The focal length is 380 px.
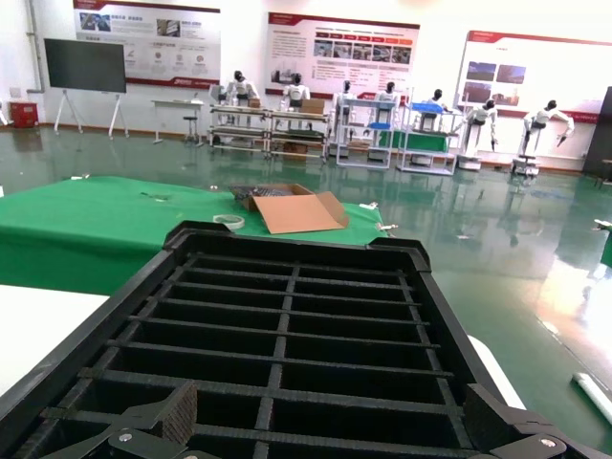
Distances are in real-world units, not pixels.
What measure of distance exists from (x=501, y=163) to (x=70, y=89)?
7.350m

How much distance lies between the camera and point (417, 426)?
274 mm

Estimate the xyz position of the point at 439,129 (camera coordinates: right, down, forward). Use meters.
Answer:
(1.987, -1.549, 5.651)

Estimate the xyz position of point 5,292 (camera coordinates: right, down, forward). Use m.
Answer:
(-0.478, 0.095, 0.584)

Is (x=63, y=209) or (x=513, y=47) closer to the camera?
(x=63, y=209)

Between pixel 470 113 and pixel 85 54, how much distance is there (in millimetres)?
6168

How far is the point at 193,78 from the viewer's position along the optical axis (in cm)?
633.5

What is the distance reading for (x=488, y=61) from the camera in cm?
577.0

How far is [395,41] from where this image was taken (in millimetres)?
5933

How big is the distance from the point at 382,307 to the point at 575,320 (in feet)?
7.923

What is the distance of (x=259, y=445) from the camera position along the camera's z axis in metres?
0.234

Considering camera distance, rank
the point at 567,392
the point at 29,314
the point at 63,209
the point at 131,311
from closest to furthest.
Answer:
the point at 131,311
the point at 29,314
the point at 63,209
the point at 567,392

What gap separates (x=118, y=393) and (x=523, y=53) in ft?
23.001

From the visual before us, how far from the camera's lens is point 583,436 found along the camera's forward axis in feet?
4.629

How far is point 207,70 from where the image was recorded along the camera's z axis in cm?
622.3

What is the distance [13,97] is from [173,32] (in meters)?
2.763

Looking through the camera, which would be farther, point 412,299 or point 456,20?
point 456,20

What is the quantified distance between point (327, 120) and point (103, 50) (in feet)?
12.439

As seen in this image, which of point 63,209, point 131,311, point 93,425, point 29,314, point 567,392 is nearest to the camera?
point 93,425

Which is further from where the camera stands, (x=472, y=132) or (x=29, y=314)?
(x=472, y=132)

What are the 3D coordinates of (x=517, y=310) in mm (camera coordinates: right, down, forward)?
(1292, 483, 2291)

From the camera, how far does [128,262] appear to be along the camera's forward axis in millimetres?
793

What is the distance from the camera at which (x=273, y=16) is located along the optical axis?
6069 millimetres
